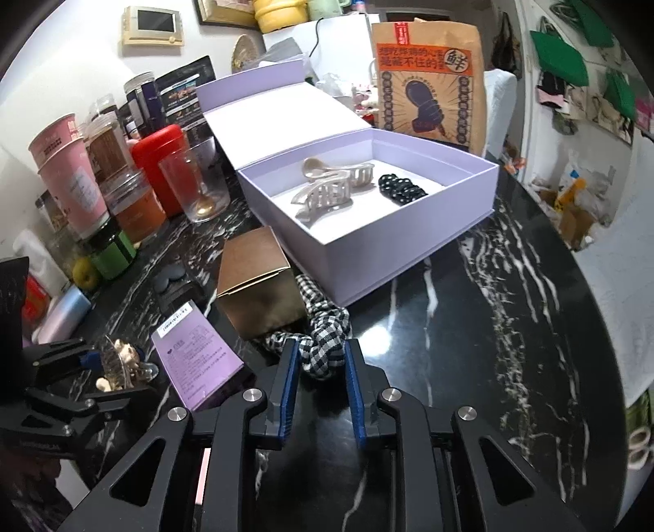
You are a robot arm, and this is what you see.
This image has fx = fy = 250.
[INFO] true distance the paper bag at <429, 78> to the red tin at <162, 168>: 36.2 cm
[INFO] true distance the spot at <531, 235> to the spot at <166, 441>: 31.2 cm
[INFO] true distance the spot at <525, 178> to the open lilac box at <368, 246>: 200.7 cm
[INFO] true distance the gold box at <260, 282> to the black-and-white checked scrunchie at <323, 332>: 4.1 cm
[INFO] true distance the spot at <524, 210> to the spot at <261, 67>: 48.0 cm
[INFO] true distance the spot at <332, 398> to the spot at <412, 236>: 12.1 cm
